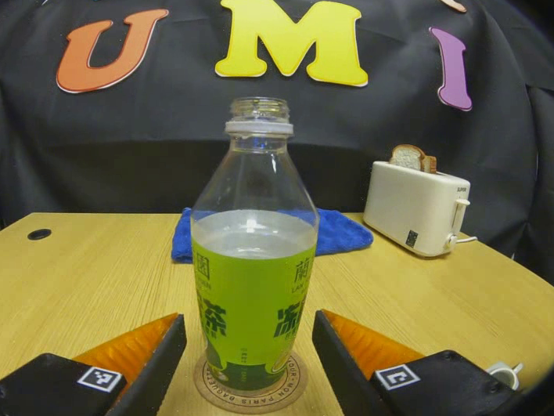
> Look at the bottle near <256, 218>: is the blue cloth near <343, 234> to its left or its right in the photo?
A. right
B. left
A
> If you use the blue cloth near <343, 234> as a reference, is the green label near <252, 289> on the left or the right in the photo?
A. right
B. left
B
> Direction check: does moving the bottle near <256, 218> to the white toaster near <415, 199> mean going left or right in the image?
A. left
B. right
B
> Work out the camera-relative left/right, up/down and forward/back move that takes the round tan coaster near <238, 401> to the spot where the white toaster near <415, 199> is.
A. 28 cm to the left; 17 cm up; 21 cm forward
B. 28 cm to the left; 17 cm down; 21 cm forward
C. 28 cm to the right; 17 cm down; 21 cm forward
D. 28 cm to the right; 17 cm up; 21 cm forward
D
